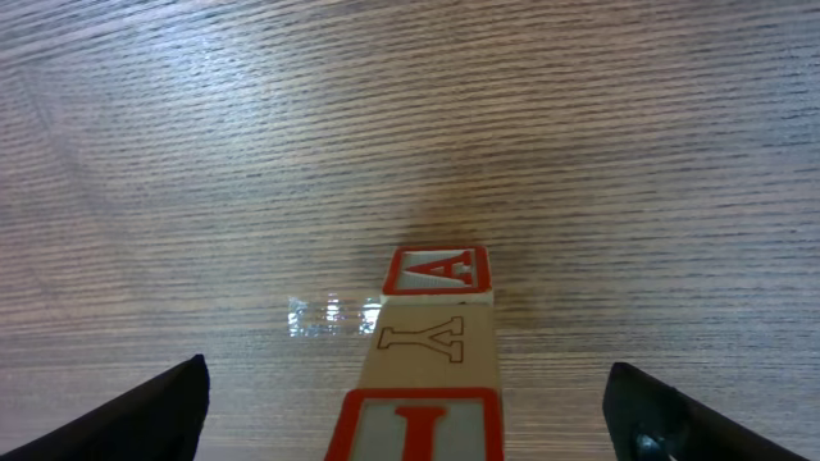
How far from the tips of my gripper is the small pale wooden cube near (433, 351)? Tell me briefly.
Roughly 1.0 cm.
